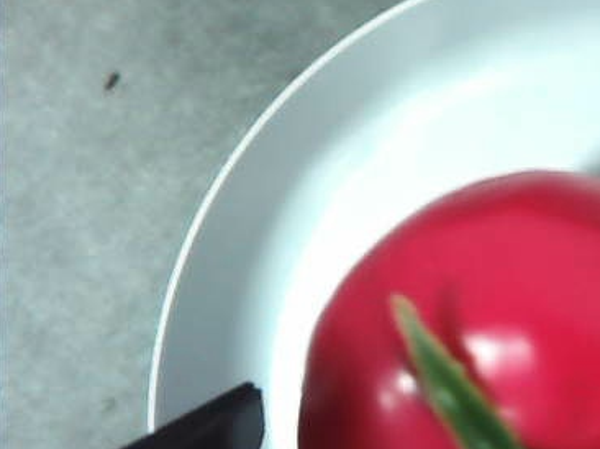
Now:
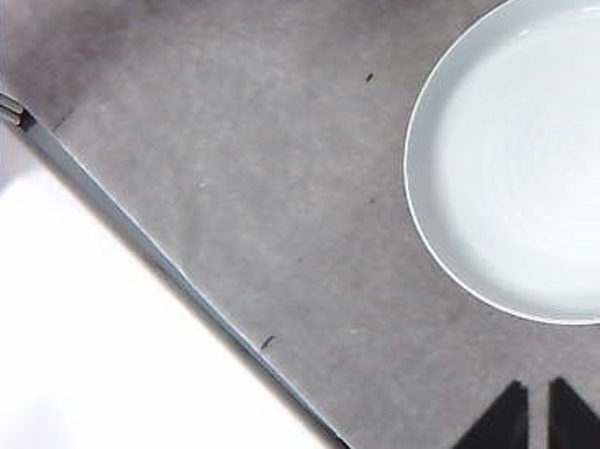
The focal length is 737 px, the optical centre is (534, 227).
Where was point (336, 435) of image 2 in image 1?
out of view
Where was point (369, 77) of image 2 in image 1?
[112, 82]
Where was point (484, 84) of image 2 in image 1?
[375, 182]
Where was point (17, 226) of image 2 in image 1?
out of view
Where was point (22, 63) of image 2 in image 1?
out of view
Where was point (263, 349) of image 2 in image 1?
out of view
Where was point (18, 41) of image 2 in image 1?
out of view
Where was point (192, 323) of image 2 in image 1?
out of view
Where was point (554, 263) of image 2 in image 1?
out of view
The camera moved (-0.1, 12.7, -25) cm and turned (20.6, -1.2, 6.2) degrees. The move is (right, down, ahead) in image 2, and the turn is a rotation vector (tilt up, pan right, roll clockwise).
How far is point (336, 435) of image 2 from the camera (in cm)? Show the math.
Same point in image 1: out of view, so can't triangulate
Estimated depth ≈ 36.6 cm
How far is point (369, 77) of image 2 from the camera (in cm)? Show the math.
Same point in image 1: (112, 82)
Lens distortion: small
Without the rotation = (112, 82) rotated by (-20.6, 1.2, -6.2) degrees = (131, 395)
Disparity in y = 395 − 77 = 318 px
Pixels from centre = 395 − 227 = 168 px
Depth = (focal length × move down − pixels from centre × move ahead) ÷ disparity = (737 × 12.7 − 168 × (-25)) ÷ 318 = (9359.9 − (-4200)) ÷ 318 = 13559.9 ÷ 318 = 42.6 cm
